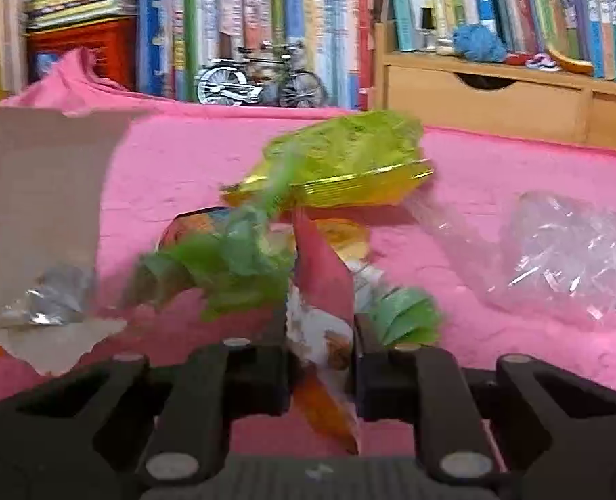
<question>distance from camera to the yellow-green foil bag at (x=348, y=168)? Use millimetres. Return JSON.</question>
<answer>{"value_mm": 319}</answer>
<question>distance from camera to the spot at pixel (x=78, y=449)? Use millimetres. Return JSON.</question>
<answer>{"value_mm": 59}</answer>
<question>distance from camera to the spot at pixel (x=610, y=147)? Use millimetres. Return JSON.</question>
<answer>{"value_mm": 504}</answer>
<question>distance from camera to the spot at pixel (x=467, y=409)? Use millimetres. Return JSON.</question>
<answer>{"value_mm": 72}</answer>
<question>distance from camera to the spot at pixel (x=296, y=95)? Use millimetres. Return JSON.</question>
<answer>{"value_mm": 654}</answer>
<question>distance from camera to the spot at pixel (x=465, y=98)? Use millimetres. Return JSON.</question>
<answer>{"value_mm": 557}</answer>
